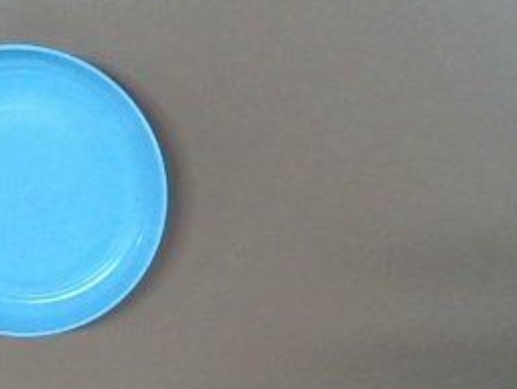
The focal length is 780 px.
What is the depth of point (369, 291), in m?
0.557
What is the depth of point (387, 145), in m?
0.534
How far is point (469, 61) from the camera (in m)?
0.521
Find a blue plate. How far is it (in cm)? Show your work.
Location: (21, 191)
Endpoints: (21, 47), (21, 335)
Apparent span = 335 − 47 = 288 px
Real span ≈ 20.0 cm
Depth = focal length × real span ÷ apparent span = 780 × 20.0 ÷ 288 = 54.2 cm
